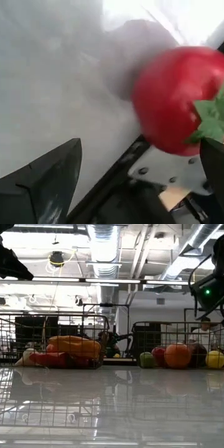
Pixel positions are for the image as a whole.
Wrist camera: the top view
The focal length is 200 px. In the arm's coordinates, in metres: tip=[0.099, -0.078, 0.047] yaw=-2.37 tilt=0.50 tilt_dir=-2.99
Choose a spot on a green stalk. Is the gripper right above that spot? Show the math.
Green stalk: pixel (218, 114)
Going straight down, the gripper lands at: (104, 94)
Offset right in the picture ≈ 0.047 m
Offset up in the picture ≈ 0.010 m (as if seen from straight overhead; perspective puts the point's pixel below the landing spot)
Picture right, in the arm's axes = (cos(yaw), sin(yaw)) = (cos(-2.37), sin(-2.37)) = (-0.717, -0.697)
Picture up, in the arm's axes = (-sin(yaw), cos(yaw)) = (0.697, -0.717)
Move = offset right * picture right + offset up * picture up = 0.047 * (-0.717, -0.697) + 0.010 * (0.697, -0.717) = (-0.027, -0.040) m
Goal = tip + move = (0.099, -0.078) + (-0.027, -0.040) = (0.072, -0.118) m
Distance to move = sqrt((-0.027)^2 + (-0.040)^2) = 0.048 m
Lined up (within 0.02 m)? 0.048 >= 0.02, so no
